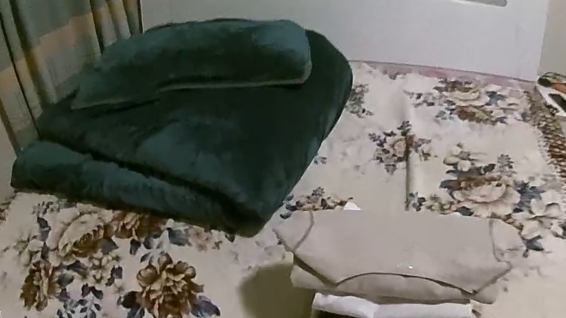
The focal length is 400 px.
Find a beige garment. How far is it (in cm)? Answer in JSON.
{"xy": [417, 256], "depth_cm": 54.3}
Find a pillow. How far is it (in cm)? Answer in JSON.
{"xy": [201, 54], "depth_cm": 94.9}
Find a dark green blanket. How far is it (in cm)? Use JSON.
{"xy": [208, 156], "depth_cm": 79.4}
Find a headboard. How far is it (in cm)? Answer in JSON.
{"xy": [403, 10], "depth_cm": 138.5}
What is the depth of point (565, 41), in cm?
140.4
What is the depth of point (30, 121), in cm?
104.3
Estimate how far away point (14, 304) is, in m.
0.655
